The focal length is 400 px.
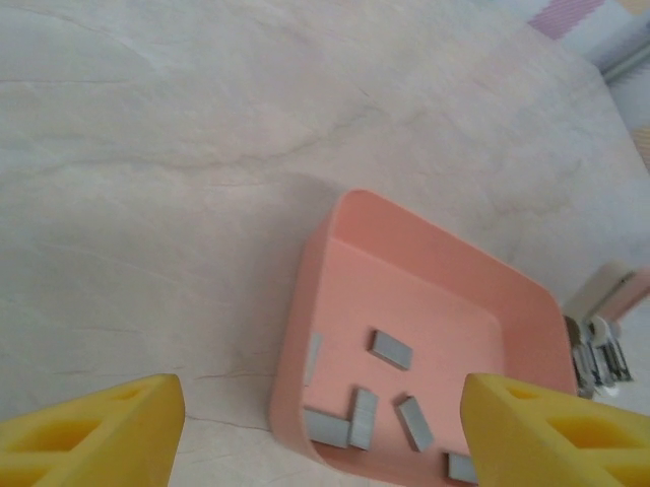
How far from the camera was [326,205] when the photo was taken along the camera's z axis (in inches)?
9.75

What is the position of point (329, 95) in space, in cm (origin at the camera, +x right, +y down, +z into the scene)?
(0.8, -10.8, 28.9)

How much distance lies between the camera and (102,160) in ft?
0.608

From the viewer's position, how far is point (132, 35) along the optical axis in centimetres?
22.0

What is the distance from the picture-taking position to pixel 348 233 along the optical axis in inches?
9.21

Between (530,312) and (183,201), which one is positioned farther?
(530,312)

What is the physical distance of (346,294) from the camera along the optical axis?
228mm

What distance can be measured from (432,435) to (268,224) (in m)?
0.146

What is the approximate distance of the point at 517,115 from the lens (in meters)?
0.451

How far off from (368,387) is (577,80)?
653 mm

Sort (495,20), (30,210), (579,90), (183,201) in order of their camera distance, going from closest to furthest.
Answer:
1. (30,210)
2. (183,201)
3. (495,20)
4. (579,90)

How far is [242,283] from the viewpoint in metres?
0.199

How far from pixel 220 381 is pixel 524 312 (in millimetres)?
210

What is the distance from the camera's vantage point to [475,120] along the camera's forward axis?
393 millimetres

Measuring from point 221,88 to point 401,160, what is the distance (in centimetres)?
14.2

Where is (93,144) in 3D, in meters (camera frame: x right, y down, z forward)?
(-0.106, -0.047, 0.186)

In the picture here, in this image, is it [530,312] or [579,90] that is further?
[579,90]
